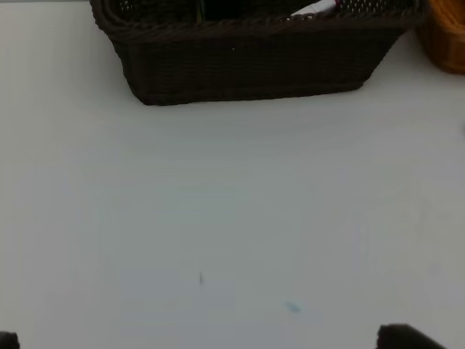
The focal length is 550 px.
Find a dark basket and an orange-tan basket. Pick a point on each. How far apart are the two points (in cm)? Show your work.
Dark basket: pixel (251, 54), depth ≈ 48.4 cm
Orange-tan basket: pixel (451, 27), depth ≈ 53.1 cm
Difference in the image plane ≈ 20.2 cm
Depth difference = 53.1 − 48.4 = 4.7 cm
Total distance = √(difference in the image plane² + depth difference²) = √(20.2² + 4.7²) = 20.7 cm
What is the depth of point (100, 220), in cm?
45.8
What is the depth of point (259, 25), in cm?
44.4
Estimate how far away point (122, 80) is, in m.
0.559
